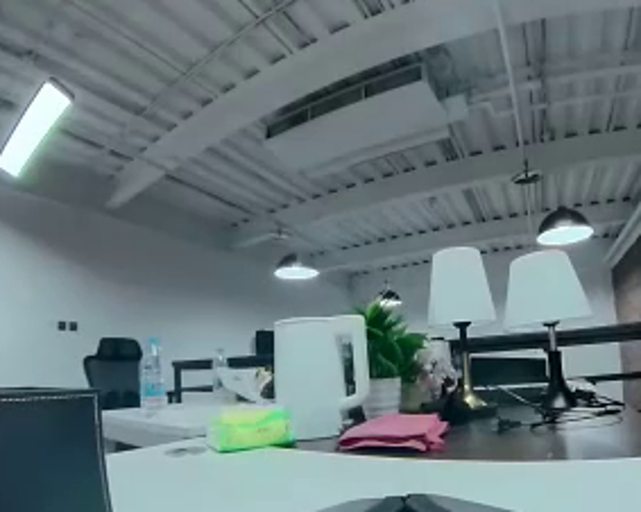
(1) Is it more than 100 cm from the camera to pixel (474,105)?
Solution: Yes.
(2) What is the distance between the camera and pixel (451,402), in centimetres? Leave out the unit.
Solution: 59.2
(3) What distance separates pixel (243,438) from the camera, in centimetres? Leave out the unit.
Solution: 49.3
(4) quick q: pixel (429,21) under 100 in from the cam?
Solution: Yes.
